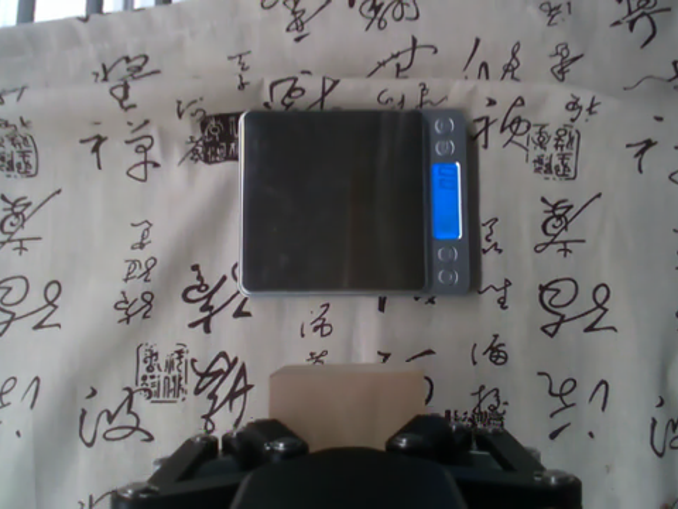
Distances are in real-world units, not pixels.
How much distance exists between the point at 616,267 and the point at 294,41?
0.220m

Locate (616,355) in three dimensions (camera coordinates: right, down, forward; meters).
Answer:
(0.150, 0.055, 0.343)

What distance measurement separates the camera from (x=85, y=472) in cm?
34.2

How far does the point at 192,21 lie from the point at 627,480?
0.345 metres

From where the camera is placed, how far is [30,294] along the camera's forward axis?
0.354 meters

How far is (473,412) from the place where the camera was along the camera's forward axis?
1.124 feet

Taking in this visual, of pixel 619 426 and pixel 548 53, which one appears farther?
pixel 548 53

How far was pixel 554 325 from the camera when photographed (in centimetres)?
34.6

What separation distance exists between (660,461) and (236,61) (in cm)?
31.7

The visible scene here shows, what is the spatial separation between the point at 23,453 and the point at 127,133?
0.584ft

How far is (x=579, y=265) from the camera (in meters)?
0.350

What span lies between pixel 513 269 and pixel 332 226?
0.103 meters

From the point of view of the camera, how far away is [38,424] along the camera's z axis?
0.344 metres

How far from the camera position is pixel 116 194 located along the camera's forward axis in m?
0.359

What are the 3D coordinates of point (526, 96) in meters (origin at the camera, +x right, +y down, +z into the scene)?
(0.103, -0.086, 0.346)

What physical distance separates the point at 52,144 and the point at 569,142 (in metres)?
0.287

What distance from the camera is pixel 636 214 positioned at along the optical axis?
1.153ft

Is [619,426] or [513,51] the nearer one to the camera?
[619,426]

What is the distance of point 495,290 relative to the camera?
35.0 cm

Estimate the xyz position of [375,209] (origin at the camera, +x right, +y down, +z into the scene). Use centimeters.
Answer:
(2.0, -2.4, 34.4)
